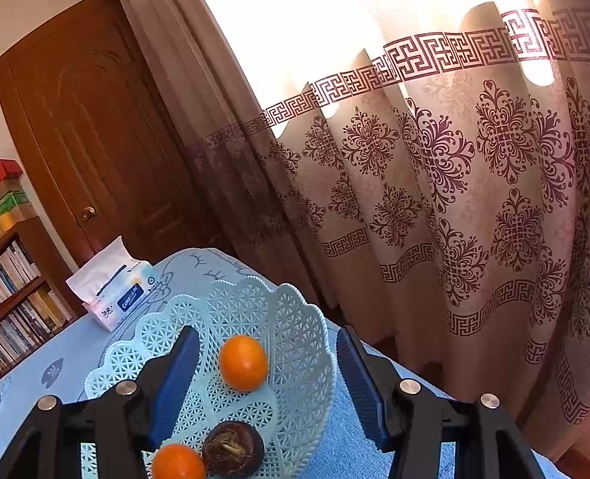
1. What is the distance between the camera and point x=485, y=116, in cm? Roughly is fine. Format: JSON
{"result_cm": 29}
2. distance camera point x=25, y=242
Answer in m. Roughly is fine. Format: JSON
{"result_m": 0.81}
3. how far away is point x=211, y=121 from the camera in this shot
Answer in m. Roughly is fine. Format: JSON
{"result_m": 0.92}
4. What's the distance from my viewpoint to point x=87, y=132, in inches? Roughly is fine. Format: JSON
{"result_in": 41}
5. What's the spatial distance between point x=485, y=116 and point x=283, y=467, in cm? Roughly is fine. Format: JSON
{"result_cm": 42}
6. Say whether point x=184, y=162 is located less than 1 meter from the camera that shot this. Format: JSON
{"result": false}
